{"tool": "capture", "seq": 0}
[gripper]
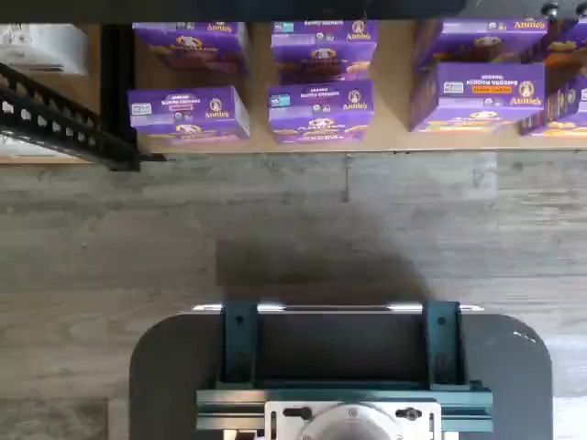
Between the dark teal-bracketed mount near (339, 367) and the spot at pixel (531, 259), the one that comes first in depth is the dark teal-bracketed mount near (339, 367).
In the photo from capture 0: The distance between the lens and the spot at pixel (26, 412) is 40 inches.
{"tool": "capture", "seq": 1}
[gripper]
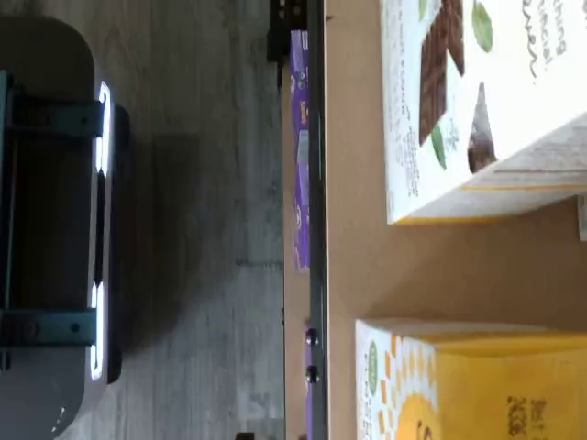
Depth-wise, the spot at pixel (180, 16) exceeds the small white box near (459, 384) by 36 inches.
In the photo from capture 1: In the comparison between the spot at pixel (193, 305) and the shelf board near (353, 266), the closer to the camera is the shelf board near (353, 266).
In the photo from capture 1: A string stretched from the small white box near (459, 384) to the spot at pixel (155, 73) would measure 39 inches.
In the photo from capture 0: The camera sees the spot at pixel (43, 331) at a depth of 40 inches.
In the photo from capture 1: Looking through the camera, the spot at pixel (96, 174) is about 26 inches away.
